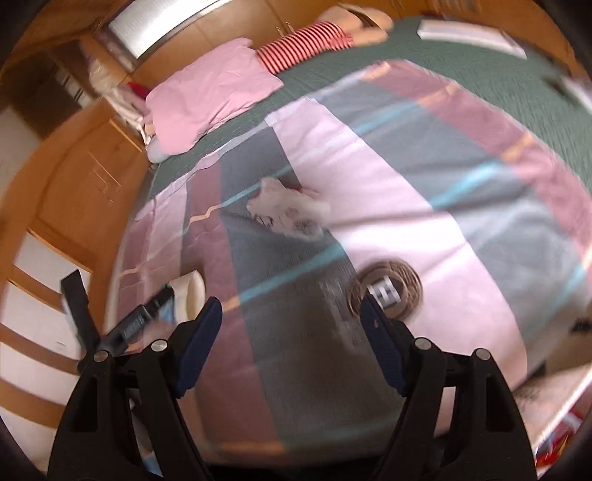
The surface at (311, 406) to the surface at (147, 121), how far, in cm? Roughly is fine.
114 centimetres

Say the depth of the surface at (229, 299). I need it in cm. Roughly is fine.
31 centimetres

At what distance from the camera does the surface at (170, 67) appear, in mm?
843 millimetres

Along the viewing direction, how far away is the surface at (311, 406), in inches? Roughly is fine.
8 inches

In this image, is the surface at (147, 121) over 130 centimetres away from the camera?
no

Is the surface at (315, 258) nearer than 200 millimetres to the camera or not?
no

